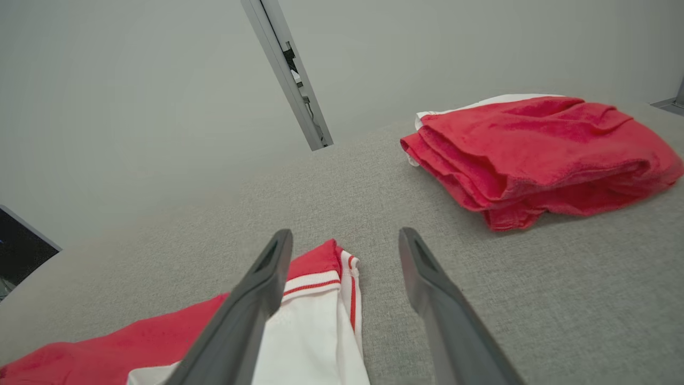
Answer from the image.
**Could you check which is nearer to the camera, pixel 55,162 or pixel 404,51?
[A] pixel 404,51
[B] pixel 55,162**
[A] pixel 404,51

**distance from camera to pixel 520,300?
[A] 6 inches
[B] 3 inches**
[A] 6 inches

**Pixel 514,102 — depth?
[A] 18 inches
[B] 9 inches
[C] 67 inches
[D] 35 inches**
[B] 9 inches

